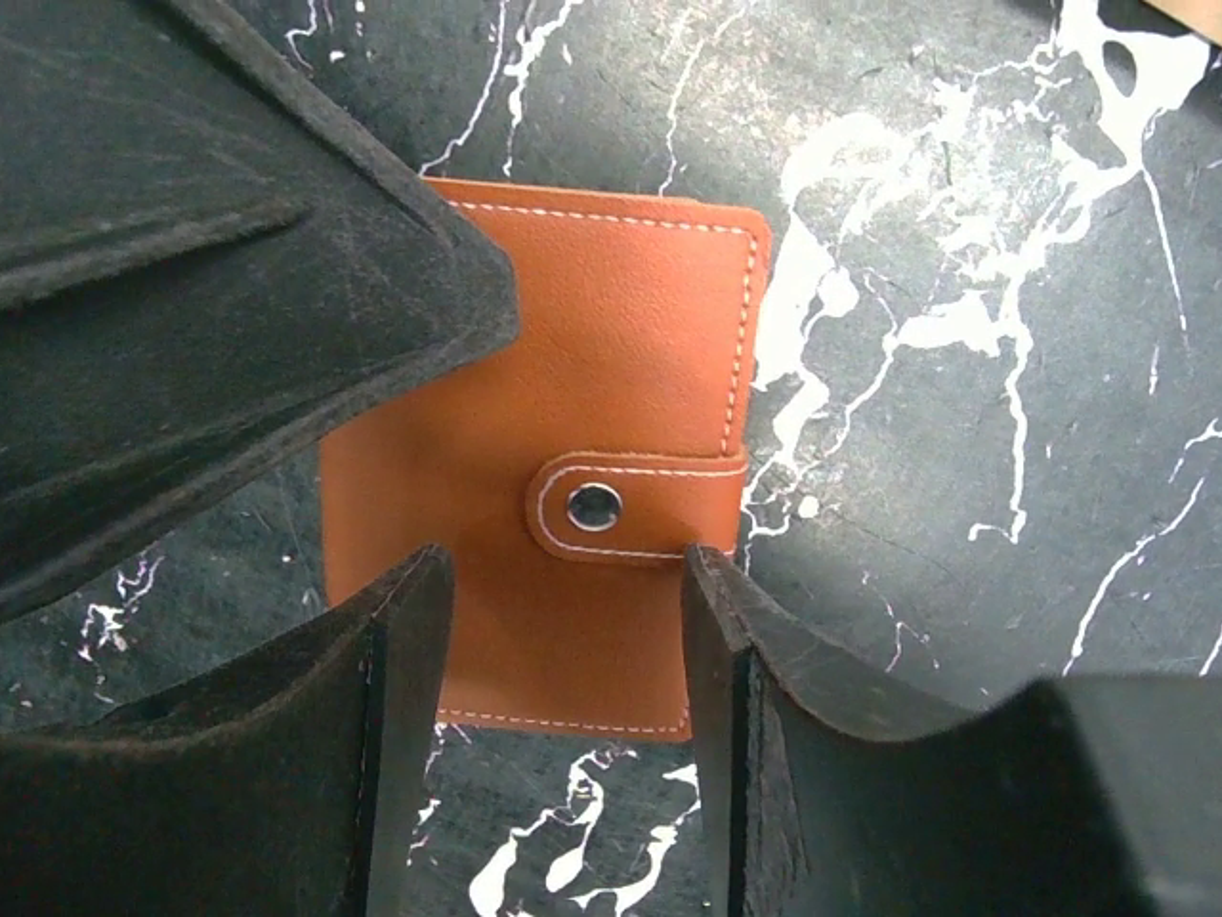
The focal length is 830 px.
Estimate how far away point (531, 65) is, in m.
0.15
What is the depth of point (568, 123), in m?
0.15
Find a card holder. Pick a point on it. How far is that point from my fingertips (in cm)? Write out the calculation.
Where the fingertips would meet: pixel (561, 565), depth ≈ 14.9 cm
Card holder: pixel (554, 463), depth ≈ 14.4 cm
Forward = object depth − fingertip depth = 14.4 − 14.9 = -0.5 cm
Right of the fingertips ≈ -0.1 cm
Down from the fingertips ≈ -1.8 cm
Straight-line distance = √(forward² + right² + down²) = √((-0.5)² + (-0.1)² + (-1.8)²) = 1.9 cm
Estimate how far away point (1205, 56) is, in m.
0.14
